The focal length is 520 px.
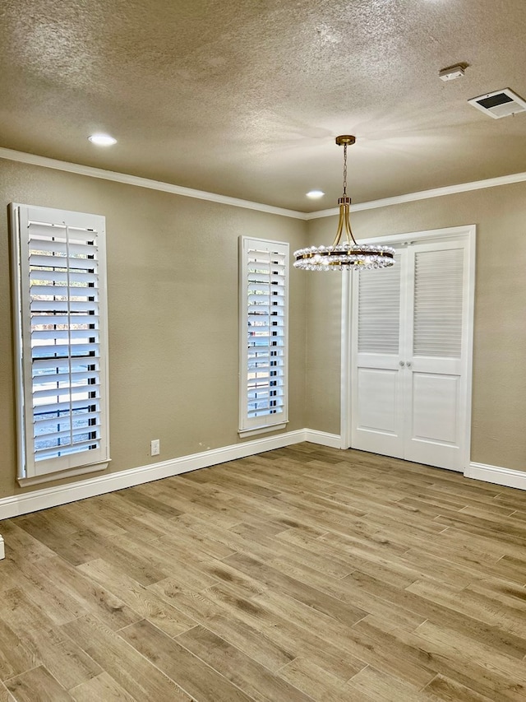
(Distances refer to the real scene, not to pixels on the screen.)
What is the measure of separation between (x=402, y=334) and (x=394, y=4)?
3.55 meters

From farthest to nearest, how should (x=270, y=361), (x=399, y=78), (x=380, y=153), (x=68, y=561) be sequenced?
1. (x=270, y=361)
2. (x=380, y=153)
3. (x=68, y=561)
4. (x=399, y=78)

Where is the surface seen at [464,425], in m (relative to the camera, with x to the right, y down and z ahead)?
(1.82, 0.67, 4.70)

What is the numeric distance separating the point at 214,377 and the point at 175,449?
0.78 metres

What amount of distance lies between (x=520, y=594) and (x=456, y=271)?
2897 mm

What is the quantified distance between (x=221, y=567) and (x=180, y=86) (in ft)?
8.52

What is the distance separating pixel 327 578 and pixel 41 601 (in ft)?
4.92

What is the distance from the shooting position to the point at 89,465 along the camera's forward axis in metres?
4.12

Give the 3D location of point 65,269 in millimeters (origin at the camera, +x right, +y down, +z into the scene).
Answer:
(-1465, -603, 3861)

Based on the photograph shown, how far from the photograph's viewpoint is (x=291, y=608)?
258 cm

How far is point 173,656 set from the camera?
221 centimetres

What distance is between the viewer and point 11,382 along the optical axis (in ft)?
12.2

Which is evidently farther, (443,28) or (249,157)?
(249,157)

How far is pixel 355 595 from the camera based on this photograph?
106 inches

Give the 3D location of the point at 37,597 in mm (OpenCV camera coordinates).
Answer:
(-1162, 1265, 2684)

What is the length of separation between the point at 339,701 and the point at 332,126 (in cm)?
292

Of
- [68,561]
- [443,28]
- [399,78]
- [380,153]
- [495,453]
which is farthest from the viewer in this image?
[495,453]

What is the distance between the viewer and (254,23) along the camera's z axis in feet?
6.70

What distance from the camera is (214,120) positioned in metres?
3.04

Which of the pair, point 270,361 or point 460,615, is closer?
point 460,615

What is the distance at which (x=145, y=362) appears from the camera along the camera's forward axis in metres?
4.48

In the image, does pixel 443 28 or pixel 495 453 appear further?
pixel 495 453

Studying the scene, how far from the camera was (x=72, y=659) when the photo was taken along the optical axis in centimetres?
219
